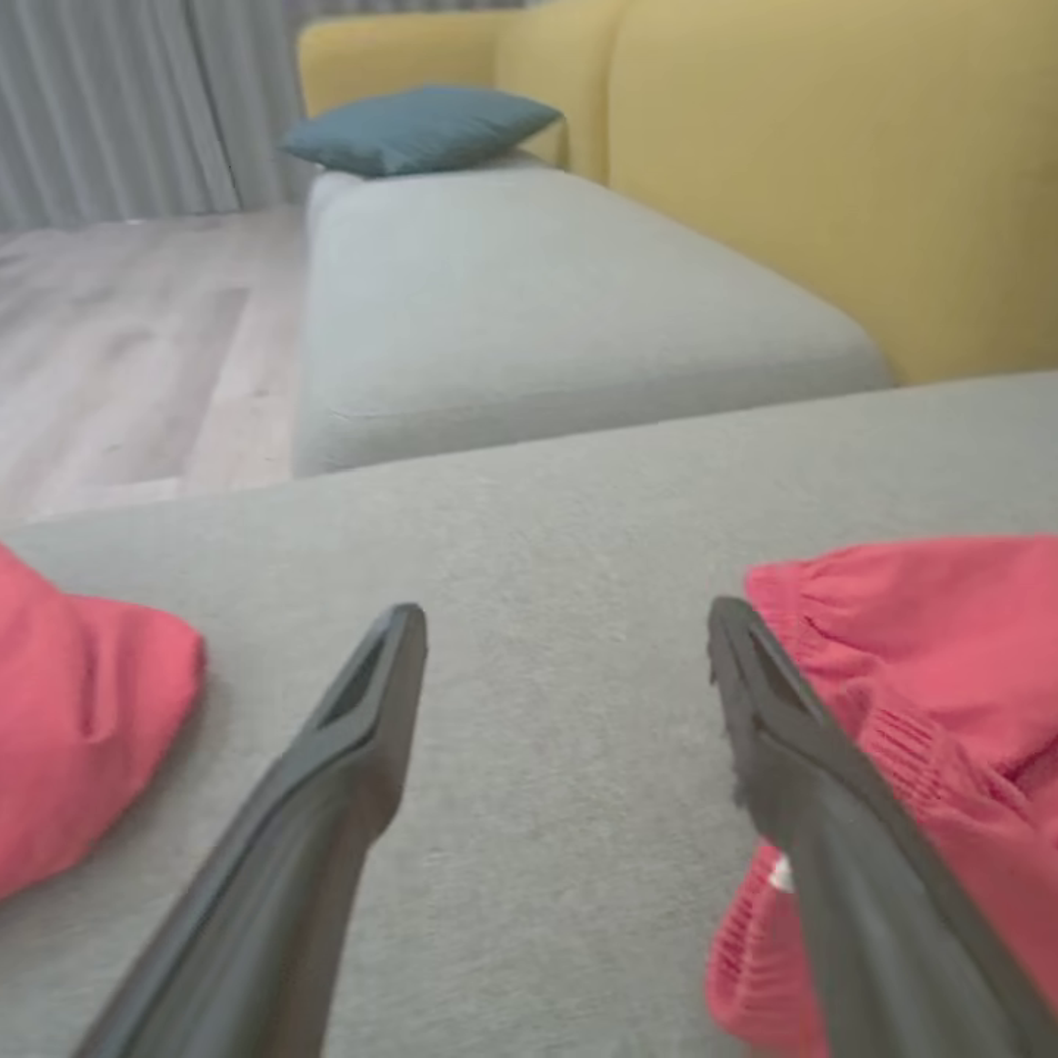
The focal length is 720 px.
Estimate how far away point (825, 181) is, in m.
0.80
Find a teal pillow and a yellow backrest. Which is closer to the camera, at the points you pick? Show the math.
Teal pillow: at (443, 127), depth ~ 149.8 cm
Yellow backrest: at (998, 166), depth ~ 58.4 cm
Compare the depths: 58.4 < 149.8
Answer: yellow backrest
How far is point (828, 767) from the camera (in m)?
0.08
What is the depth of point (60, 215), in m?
3.08
